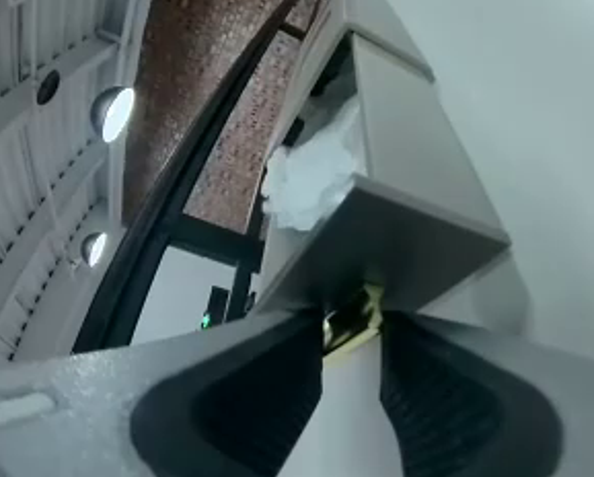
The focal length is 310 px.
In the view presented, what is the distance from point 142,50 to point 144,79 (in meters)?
0.344

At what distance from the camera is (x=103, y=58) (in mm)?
2664

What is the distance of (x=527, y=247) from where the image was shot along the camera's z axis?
81 mm

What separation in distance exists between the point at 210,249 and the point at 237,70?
66.5 centimetres

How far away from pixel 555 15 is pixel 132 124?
14.205 feet

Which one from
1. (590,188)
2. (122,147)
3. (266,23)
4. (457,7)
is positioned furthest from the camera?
(122,147)

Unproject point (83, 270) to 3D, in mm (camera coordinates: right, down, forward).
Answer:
(-3129, 593, 4366)

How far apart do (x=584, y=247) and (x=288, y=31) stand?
1.674 meters

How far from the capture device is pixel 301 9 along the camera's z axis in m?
2.257

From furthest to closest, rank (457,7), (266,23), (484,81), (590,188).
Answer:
(266,23)
(457,7)
(484,81)
(590,188)

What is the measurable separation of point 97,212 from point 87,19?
3.101m

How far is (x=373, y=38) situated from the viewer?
0.122m

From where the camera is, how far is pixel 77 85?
2784 mm

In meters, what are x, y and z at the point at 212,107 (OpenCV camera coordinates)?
(-0.246, -0.352, 0.813)

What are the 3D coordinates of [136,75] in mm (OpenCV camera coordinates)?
(-1879, -1711, 3048)

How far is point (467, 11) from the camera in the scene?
0.426 ft

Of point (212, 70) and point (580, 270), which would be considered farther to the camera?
point (212, 70)

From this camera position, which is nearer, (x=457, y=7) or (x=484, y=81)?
(x=484, y=81)

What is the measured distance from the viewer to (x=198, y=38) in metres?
2.676

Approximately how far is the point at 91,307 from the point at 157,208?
21.7 cm

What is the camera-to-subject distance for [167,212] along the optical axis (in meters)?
0.608

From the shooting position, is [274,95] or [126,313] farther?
[274,95]

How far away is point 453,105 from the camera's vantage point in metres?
0.129
